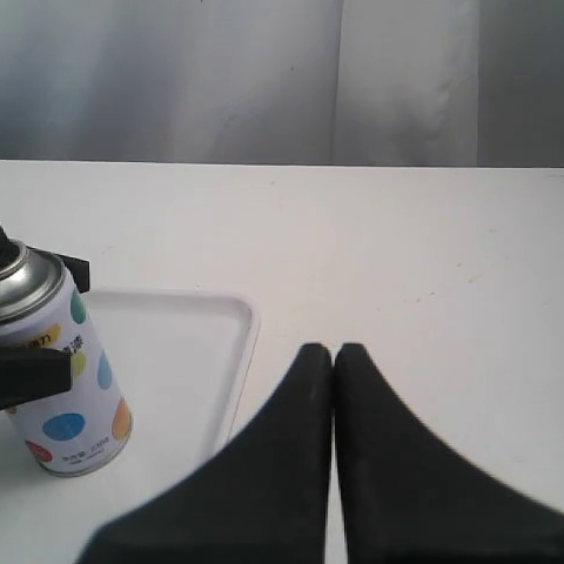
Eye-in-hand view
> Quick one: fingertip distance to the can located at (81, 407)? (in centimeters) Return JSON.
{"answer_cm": 25.6}
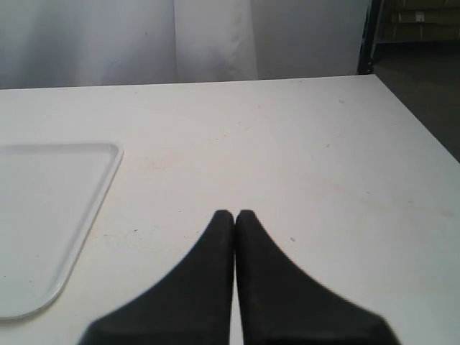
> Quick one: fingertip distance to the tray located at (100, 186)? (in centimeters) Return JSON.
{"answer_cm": 34.2}
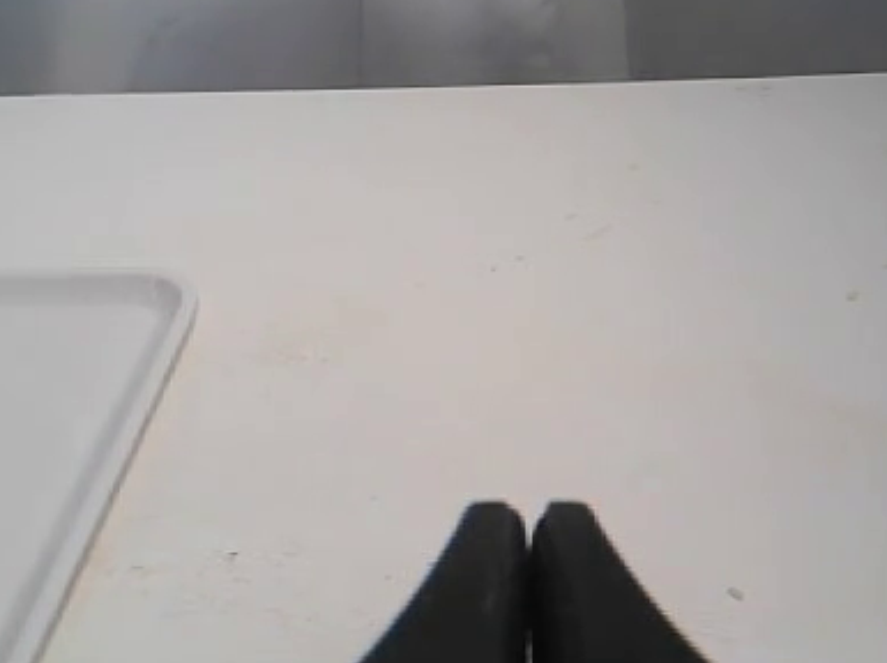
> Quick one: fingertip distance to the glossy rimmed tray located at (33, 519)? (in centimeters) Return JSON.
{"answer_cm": 30.9}
